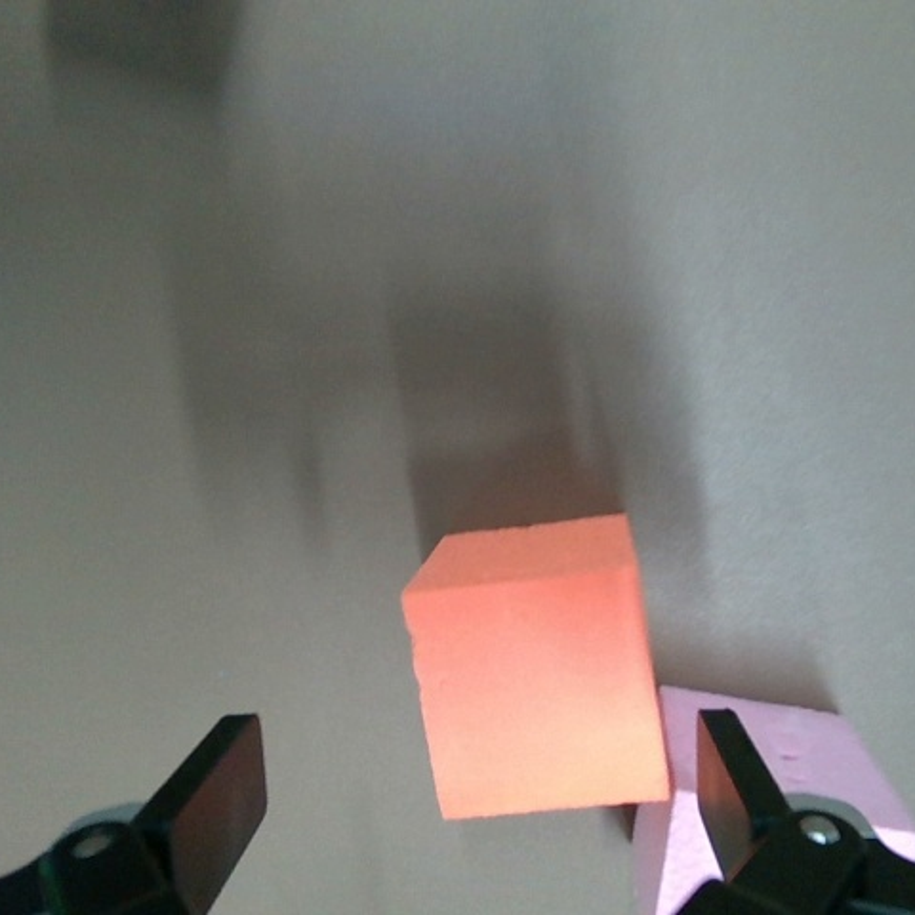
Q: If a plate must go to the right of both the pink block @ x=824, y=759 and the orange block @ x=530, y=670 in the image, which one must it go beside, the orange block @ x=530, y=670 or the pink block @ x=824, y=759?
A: the pink block
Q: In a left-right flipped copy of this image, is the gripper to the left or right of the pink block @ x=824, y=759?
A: right
